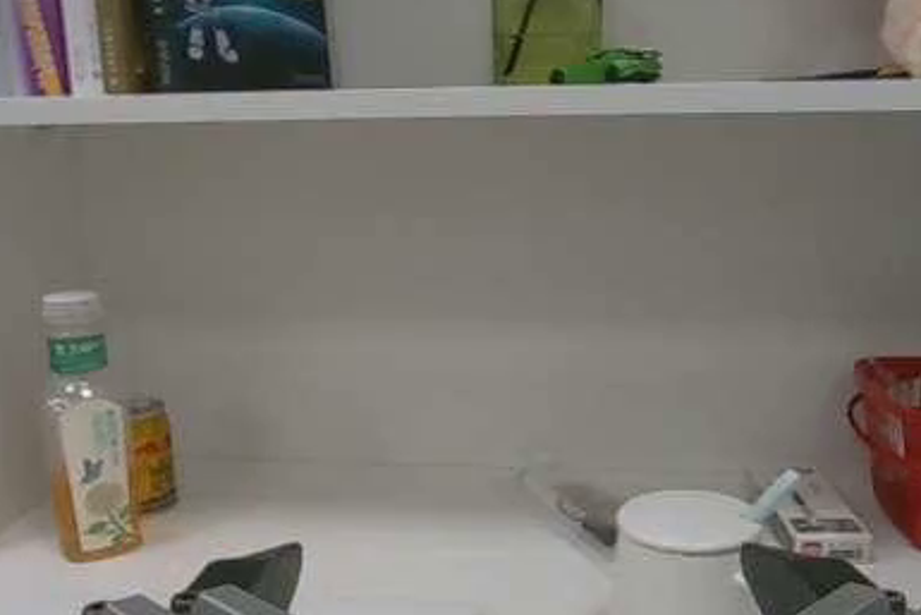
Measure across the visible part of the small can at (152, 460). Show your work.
Physical size ≈ 9.6 cm
Edge pixels: (149, 397), (155, 509)
Size in the image = √((155 − 149)² + (509 − 397)²) = 112 px
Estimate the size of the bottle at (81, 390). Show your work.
Physical size ≈ 20.4 cm
Edge pixels: (70, 292), (101, 558)
Size in the image = √((101 − 70)² + (558 − 292)²) = 268 px
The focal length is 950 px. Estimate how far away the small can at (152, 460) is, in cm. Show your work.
Distance = focal length × physical size / size in the image = 950 × 9.6 / 112 = 81.4 cm
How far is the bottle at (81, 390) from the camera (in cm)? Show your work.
Distance = focal length × physical size / size in the image = 950 × 20.4 / 268 = 72.3 cm
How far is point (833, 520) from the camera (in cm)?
72.2
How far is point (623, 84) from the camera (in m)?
0.581
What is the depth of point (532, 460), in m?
0.901
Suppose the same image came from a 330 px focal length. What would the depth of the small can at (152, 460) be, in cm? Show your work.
Distance = focal length × physical size / size in the image = 330 × 9.6 / 112 = 28.3 cm
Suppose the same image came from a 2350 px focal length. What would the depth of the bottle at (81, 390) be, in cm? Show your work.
Distance = focal length × physical size / size in the image = 2350 × 20.4 / 268 = 178.9 cm
